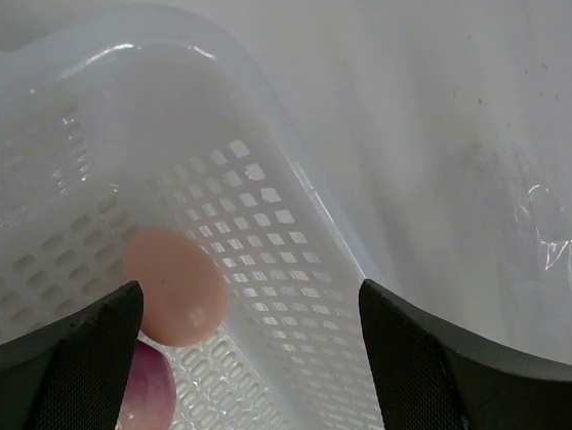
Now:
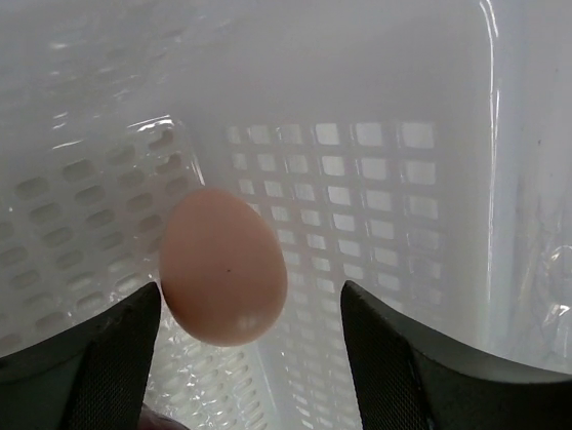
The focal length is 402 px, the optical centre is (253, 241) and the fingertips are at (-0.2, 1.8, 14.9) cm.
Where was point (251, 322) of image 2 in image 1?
[202, 320]
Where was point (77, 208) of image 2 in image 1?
[59, 270]
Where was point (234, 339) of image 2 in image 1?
[195, 336]
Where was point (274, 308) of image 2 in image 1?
[217, 306]
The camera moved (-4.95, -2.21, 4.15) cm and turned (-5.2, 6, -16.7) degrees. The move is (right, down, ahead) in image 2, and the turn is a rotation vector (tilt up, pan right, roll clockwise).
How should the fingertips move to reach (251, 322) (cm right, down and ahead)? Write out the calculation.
In image 1: (202, 320)
Lens distortion: small
Without the rotation = (202, 320) rotated by (5.2, -6, 16.7) degrees = (144, 260)
Disparity in x = 144 - 251 = -107 px
Pixels from centre = 144 - 253 = -109 px
Depth = (focal length * move right - pixels from centre * move ahead) / disparity = (402 * (-4.95) - (-109) * 4.15) / (-107) = (-1989.9 - (-452.35)) / (-107) = -1537.55 / (-107) = 14.4 cm
Right of the camera = (x - centre x) * depth / focal length = (251 - 253) * 14.4 / 402 = -0.1 cm
Down from the camera = (y - centre y) * depth / focal length = (322 - 241) * 14.4 / 402 = 2.9 cm
From the fingertips = (right, down, depth) - fingertips = (-0.1, 2.9, 14.4) - (-0.2, 1.8, 14.9) = (0.1, 1.1, -0.5) cm
Would closing now pinch that exact spot? yes
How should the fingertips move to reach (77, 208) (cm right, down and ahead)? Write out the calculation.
In image 1: (59, 270)
Lens distortion: small
Without the rotation = (59, 270) rotated by (5.2, -6, 16.7) degrees = (9, 168)
Disparity in x = 9 - 77 = -68 px
Pixels from centre = 9 - 253 = -244 px
Depth = (focal length * move right - pixels from centre * move ahead) / disparity = (402 * (-4.95) - (-244) * 4.15) / (-68) = (-1989.9 - (-1012.6)) / (-68) = -977.3 / (-68) = 14.4 cm
Right of the camera = (x - centre x) * depth / focal length = (77 - 253) * 14.4 / 402 = -6.3 cm
Down from the camera = (y - centre y) * depth / focal length = (208 - 241) * 14.4 / 402 = -1.2 cm
From the fingertips = (right, down, depth) - fingertips = (-6.3, -1.2, 14.4) - (-0.2, 1.8, 14.9) = (-6.1, -3.0, -0.5) cm
Would closing now pinch that exact spot? no
